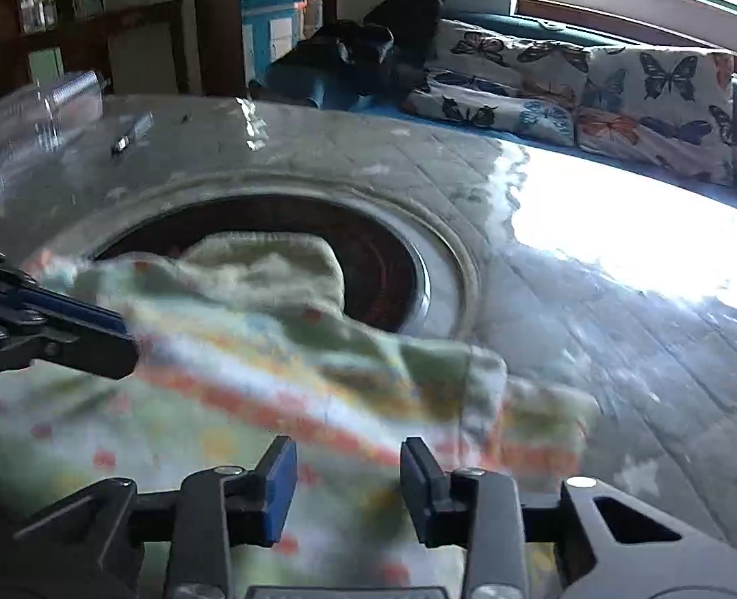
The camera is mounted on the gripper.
lens-to-spot at x=667, y=39 distance: 1.7 m.
distance camera to the spot at x=673, y=92: 1.4 m.
the spot at x=594, y=85 distance from lens: 1.6 m.
the spot at x=623, y=530 vs the spot at x=360, y=382 nearer camera: The spot at x=623, y=530.
lens-to-spot at x=612, y=40 distance: 1.6 m.
the spot at x=663, y=178 depth value: 1.4 m.
